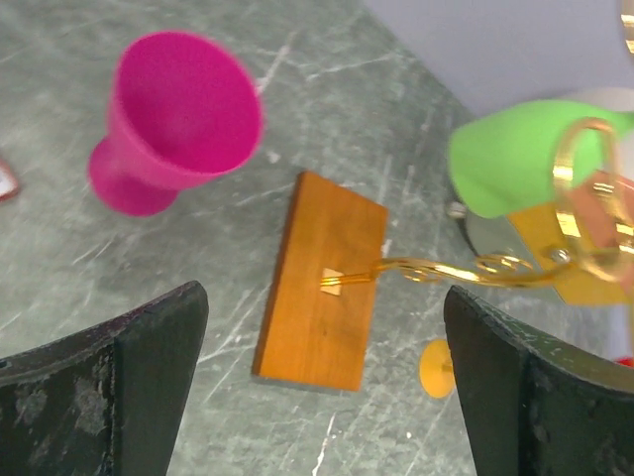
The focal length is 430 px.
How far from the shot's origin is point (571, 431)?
65 millimetres

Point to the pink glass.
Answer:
(180, 119)

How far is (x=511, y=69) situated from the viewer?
22.68 inches

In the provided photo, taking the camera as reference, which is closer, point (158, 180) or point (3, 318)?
point (158, 180)

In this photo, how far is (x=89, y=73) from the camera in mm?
371

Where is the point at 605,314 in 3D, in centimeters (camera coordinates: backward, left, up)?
(-82.9, -58.9, -15.7)

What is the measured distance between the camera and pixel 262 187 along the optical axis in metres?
0.444

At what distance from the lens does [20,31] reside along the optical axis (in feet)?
1.143

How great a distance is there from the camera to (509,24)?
1.714 feet

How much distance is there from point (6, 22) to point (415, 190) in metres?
0.448

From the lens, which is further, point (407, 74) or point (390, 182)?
point (407, 74)

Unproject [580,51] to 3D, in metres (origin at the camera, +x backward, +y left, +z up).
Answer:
(-0.516, -0.332, 0.235)

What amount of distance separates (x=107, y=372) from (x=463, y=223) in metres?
0.588

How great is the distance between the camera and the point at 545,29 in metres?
0.510

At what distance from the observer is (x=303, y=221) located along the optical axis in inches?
17.42

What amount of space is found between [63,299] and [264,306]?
0.170m

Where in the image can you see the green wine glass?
[507,159]

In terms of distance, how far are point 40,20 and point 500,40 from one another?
509 mm

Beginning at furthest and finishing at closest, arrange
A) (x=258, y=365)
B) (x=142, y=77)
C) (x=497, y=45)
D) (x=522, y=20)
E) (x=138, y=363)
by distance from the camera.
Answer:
(x=497, y=45), (x=522, y=20), (x=258, y=365), (x=142, y=77), (x=138, y=363)
